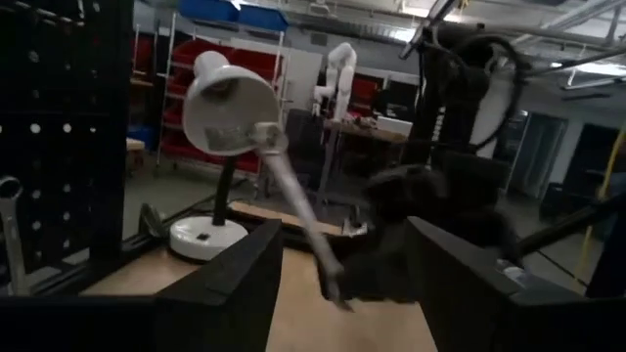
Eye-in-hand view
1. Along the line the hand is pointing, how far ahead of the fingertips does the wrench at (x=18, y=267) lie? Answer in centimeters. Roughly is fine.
15 centimeters
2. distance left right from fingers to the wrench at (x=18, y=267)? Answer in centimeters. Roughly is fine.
28 centimeters to the left
